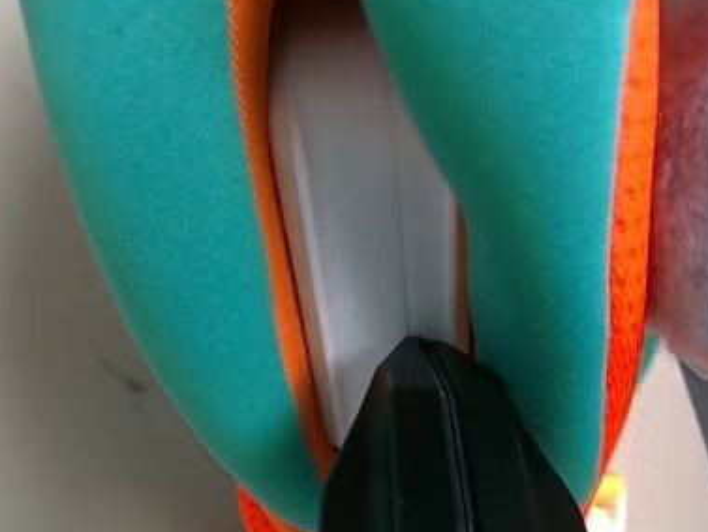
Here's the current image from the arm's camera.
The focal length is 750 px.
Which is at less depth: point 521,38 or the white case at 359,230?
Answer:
point 521,38
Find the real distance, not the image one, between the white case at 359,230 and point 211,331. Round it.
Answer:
0.03m
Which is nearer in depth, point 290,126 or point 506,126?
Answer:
point 506,126
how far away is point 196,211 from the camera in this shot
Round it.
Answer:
0.10m
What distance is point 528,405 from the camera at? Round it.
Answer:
0.11m
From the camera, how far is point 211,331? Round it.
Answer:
0.11m
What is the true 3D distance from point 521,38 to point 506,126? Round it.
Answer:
0.01m
